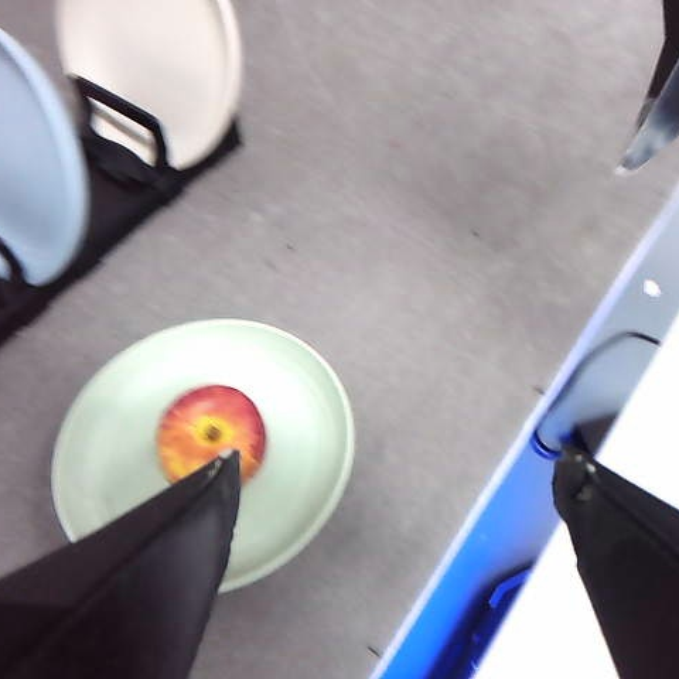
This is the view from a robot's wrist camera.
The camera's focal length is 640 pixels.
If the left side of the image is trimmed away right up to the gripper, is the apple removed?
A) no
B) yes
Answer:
B
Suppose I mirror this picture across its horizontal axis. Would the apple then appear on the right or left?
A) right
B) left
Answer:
B
